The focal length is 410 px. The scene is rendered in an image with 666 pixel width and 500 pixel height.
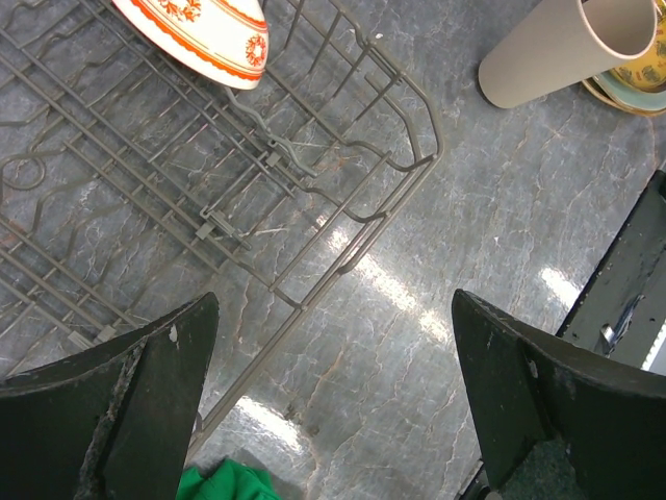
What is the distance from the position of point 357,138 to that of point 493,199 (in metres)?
0.159

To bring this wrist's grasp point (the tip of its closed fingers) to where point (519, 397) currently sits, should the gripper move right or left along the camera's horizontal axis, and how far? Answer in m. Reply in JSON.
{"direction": "right", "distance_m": 0.043}

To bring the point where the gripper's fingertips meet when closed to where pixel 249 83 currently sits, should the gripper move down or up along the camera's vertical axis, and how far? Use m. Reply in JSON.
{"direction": "up", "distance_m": 0.138}

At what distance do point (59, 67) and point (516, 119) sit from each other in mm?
428

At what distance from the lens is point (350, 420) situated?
36.1 cm

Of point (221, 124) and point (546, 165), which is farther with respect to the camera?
point (546, 165)

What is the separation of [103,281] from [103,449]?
265mm

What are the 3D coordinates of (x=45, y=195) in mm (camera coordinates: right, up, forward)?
(-216, 41, 297)

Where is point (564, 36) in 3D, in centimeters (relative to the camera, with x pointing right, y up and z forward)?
(17.7, 16.8, 31.7)

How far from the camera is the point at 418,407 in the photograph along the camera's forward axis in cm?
38.3

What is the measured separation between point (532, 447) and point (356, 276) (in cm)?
28.6

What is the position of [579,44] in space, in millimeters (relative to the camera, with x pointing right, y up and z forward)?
(185, 160, 311)

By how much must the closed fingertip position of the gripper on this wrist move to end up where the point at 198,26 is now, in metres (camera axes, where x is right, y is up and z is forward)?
(-0.083, 0.154, 0.095)

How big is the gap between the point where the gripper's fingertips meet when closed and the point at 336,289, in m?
0.216

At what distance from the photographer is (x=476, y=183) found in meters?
0.420

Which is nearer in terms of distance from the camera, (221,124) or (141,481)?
(141,481)

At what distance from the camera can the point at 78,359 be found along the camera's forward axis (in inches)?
3.46

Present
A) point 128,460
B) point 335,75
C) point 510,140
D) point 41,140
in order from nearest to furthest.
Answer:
point 128,460, point 41,140, point 335,75, point 510,140

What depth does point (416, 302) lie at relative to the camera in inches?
15.32

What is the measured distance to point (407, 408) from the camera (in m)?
0.380

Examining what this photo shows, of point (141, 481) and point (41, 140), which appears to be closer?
point (141, 481)

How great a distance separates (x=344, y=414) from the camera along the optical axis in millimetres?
360

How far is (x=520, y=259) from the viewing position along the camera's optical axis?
1.415ft

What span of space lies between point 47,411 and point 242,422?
0.968 feet

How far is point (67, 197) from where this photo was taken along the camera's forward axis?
30.3 cm

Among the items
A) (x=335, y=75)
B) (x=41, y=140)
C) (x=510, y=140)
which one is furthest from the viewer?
(x=510, y=140)

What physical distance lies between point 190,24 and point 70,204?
0.163 m
